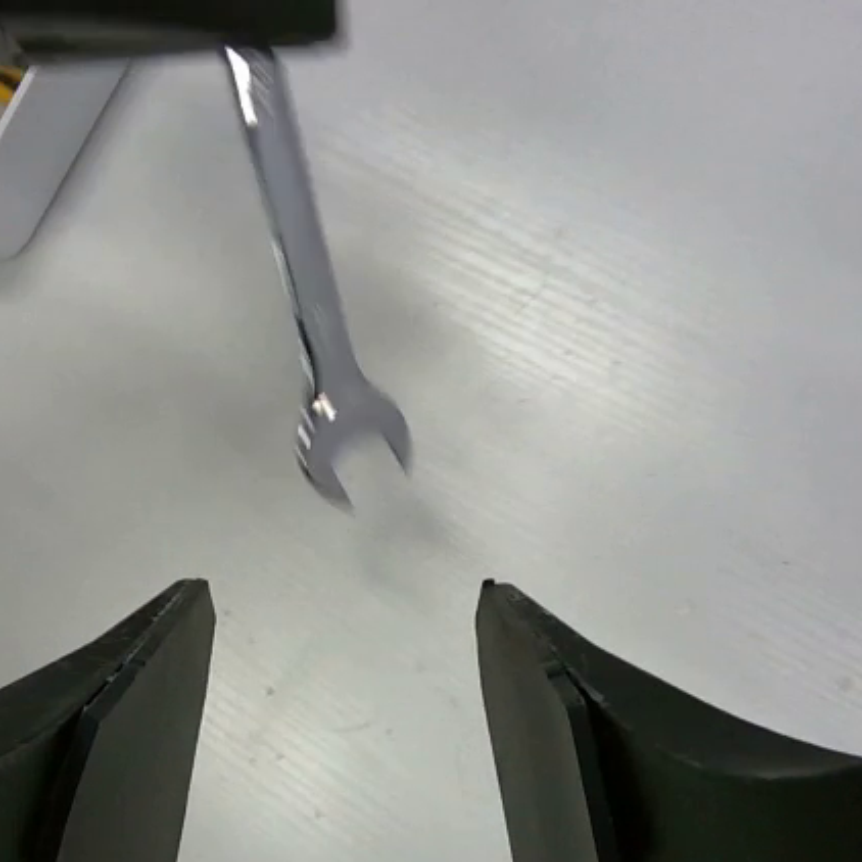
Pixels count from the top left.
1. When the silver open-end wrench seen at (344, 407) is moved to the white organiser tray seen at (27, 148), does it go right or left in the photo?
Left
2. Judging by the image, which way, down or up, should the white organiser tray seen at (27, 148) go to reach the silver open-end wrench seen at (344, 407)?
Down
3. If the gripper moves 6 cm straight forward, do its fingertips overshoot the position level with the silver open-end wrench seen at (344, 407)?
No
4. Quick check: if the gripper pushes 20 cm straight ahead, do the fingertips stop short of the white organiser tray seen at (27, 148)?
Yes
